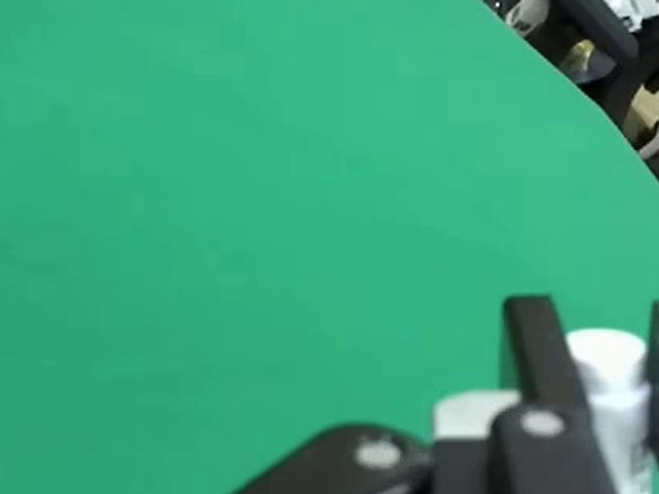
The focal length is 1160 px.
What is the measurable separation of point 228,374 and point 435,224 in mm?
219

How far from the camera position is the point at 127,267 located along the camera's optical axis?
45.5cm

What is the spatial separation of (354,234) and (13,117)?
185 mm

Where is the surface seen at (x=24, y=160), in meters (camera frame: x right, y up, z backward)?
(-0.116, 0.033, -0.451)

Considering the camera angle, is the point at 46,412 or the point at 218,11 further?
the point at 218,11

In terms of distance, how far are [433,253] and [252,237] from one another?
0.137 metres

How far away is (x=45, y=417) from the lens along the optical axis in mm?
386

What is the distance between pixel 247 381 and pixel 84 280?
0.076m

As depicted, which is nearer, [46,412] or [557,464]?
[557,464]

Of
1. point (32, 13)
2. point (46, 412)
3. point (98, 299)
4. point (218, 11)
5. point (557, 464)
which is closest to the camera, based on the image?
point (557, 464)

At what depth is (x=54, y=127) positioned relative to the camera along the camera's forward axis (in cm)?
47.5

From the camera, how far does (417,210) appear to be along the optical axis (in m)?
0.638

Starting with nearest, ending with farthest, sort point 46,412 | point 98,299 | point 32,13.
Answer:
point 46,412
point 98,299
point 32,13

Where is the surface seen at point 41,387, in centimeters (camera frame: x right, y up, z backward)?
(-9.5, -4.7, -39.3)

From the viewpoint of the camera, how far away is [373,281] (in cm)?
56.6

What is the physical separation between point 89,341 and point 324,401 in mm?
113

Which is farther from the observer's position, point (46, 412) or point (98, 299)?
point (98, 299)

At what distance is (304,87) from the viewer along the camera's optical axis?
0.634 m

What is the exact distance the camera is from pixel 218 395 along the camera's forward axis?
1.468 feet

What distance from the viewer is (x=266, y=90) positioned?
0.603m

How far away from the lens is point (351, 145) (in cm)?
62.9

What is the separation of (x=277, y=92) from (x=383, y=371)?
16.8cm

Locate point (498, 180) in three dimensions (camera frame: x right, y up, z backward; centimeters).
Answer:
(10.8, 4.2, -73.1)
